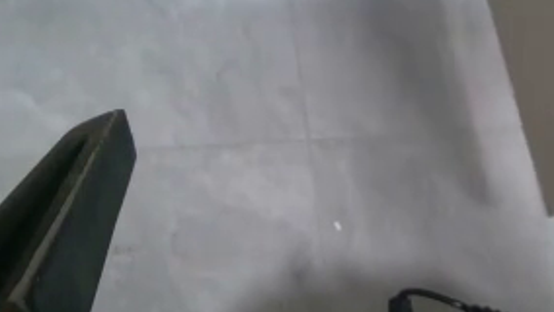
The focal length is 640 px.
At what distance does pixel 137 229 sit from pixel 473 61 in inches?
22.56

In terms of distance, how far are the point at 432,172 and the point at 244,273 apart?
1.016ft

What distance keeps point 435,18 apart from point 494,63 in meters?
0.119

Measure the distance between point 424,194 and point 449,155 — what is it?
0.250 ft

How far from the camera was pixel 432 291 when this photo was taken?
0.863 meters

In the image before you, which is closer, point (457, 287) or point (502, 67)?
point (457, 287)

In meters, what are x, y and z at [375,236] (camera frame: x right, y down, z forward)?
(0.137, 0.114, 0.880)

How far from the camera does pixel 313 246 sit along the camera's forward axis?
2.843ft

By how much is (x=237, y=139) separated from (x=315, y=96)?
0.442ft

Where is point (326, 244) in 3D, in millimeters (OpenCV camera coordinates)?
(68, 123, 870)

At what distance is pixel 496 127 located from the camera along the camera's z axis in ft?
3.152

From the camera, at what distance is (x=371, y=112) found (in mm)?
943

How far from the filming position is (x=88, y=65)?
913mm

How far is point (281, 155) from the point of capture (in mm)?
906

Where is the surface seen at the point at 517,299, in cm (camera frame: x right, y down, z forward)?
(33.9, 20.3, 87.1)

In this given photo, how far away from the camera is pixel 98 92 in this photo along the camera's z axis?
90.3cm

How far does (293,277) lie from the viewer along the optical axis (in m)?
0.852

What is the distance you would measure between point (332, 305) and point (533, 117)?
365mm

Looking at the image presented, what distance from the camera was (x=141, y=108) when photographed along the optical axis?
0.897 metres

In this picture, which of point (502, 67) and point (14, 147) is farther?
point (502, 67)
